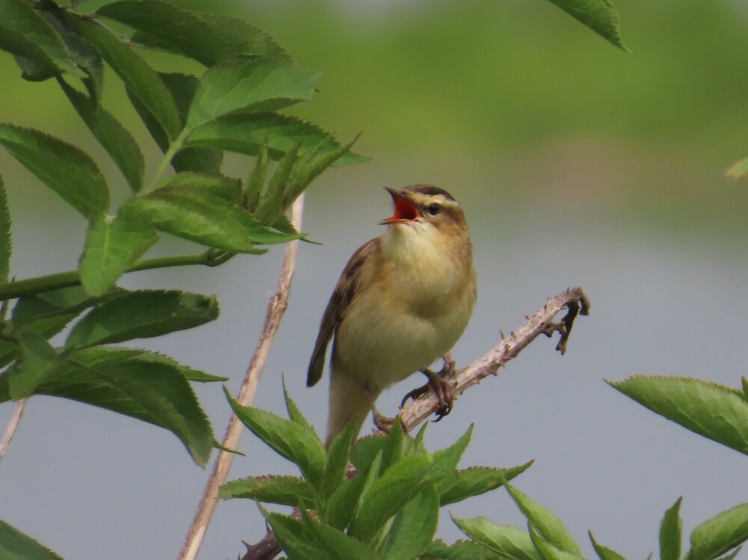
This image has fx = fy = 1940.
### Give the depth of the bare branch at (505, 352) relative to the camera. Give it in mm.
659

